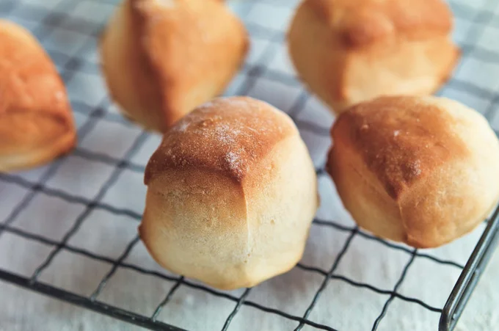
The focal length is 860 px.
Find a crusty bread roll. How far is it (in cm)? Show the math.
Pixel: (229, 194)
Endpoints: (202, 280), (258, 101)
Span in the image = sqrt((258 - 202)^2 + (280 - 101)^2) = 188 px
True span: about 7.0 cm
Distance from the camera = focal length * true span / span in the image = 860 * 7.0 / 188 = 32.0 cm
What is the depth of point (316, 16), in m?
0.391
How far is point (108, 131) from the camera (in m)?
0.422
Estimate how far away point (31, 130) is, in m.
0.378
